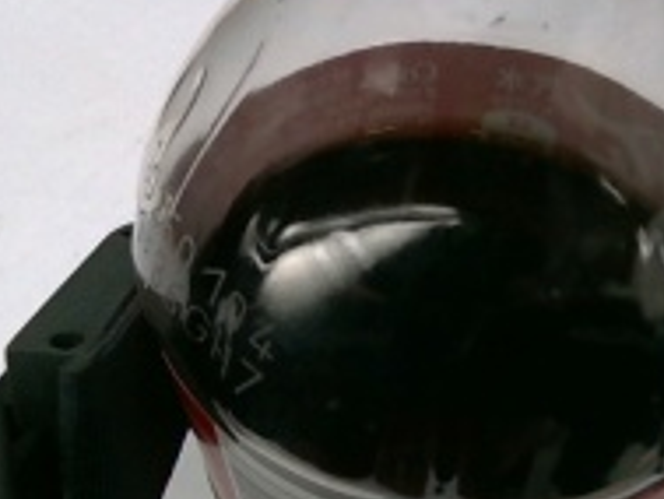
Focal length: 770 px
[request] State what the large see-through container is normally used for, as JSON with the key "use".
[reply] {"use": "holding a drink"}
[request] What distance is the spot at pixel [212, 149] from the camera at? (in inches)
[reply] 2.8
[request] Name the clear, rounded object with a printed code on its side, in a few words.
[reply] a bottle of dark liquid
[request] Judging from the image, how far is the bottle near [465, 346] from the spot at pixel [212, 149]? (in inches)
[reply] 1.2
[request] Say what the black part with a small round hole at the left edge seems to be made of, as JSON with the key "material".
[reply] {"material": "plastic"}
